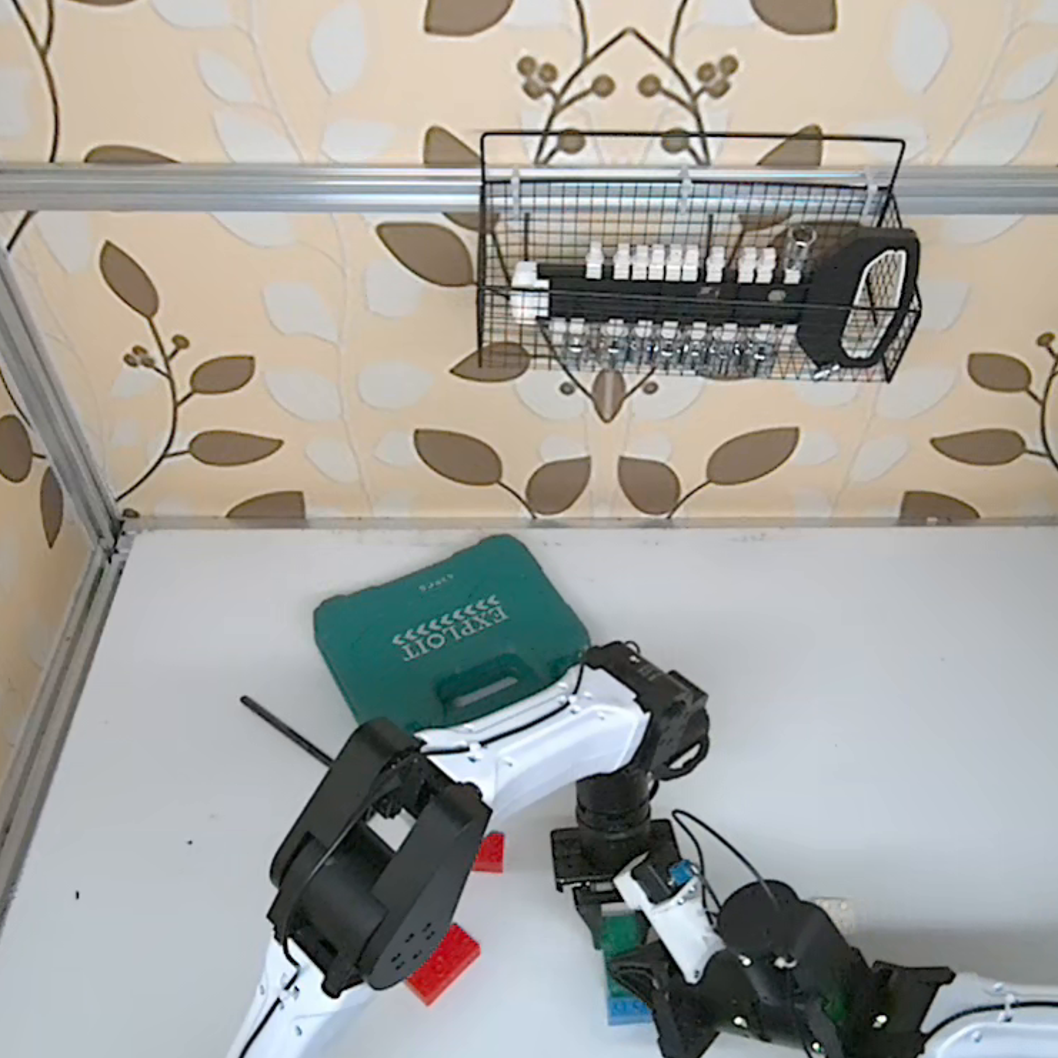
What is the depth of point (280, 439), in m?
1.17
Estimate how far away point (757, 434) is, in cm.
116.2
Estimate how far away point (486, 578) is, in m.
1.12
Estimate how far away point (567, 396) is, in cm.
112.5
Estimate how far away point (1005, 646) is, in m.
1.12
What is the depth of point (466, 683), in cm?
104.4
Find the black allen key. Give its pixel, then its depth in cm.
(319, 753), 103.5 cm
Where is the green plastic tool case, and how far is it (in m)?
(461, 636), 1.065 m
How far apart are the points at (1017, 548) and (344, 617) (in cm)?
76.9
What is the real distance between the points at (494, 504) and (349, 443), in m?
0.18
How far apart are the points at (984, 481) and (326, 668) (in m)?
0.78
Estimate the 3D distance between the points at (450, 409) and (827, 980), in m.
0.72
